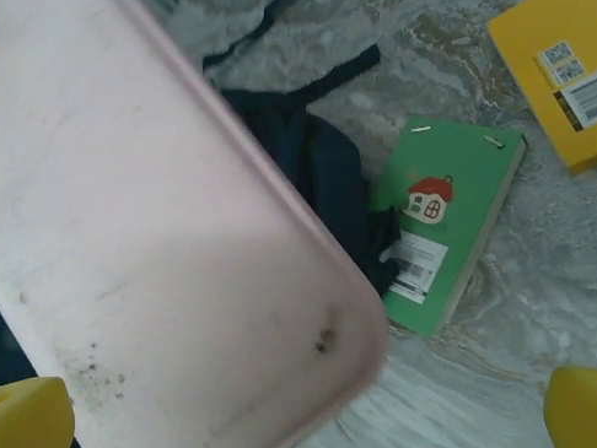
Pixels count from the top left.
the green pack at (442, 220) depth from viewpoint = 13 inches
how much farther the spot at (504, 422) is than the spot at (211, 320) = 6 inches
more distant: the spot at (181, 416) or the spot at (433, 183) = the spot at (433, 183)
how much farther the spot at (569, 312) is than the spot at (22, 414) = 7 inches
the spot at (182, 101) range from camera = 5 inches
